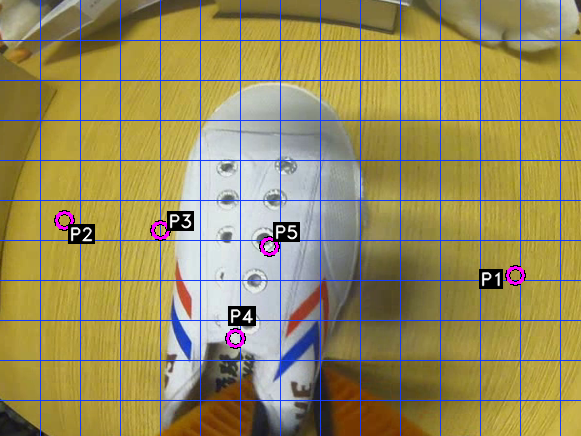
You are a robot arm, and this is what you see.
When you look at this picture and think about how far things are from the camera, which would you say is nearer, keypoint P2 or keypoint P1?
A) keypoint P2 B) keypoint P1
B) keypoint P1

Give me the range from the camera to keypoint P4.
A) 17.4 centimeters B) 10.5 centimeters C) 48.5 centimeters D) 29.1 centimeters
B) 10.5 centimeters

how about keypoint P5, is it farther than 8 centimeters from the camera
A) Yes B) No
A) Yes

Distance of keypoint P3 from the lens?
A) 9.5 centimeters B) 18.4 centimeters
B) 18.4 centimeters

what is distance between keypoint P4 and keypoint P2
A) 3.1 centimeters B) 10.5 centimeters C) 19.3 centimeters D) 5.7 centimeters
C) 19.3 centimeters

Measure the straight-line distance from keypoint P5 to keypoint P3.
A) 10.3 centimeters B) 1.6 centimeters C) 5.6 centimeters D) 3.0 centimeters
A) 10.3 centimeters

